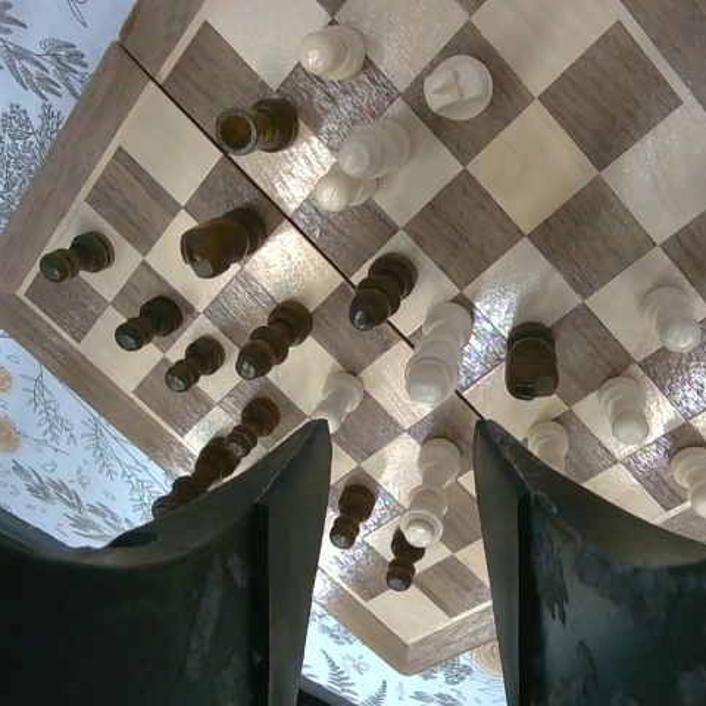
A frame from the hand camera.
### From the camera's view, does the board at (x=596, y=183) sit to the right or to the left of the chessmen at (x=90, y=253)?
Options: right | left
right

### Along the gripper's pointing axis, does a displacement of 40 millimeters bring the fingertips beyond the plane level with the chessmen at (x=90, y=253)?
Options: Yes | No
No

